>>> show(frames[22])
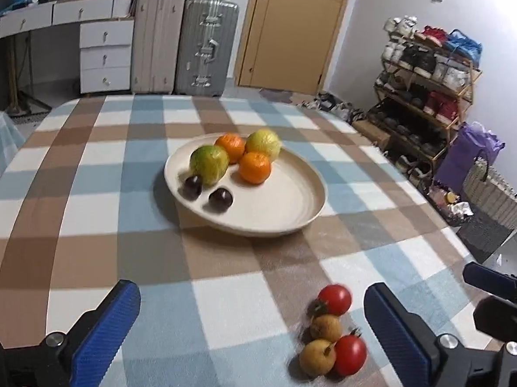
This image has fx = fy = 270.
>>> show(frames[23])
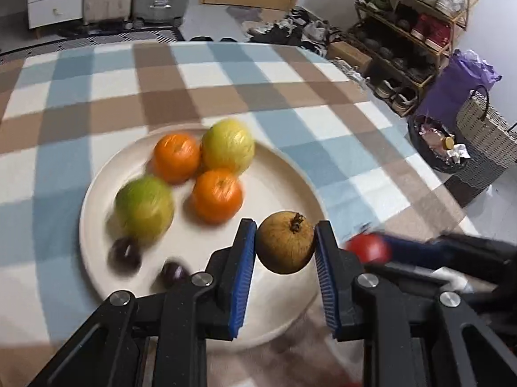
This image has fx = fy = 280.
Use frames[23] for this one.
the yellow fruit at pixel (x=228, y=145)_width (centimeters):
4.7
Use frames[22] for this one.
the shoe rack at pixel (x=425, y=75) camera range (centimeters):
122.0
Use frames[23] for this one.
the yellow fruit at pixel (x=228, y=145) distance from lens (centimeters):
22.4
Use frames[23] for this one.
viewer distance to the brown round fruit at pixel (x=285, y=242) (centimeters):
11.0
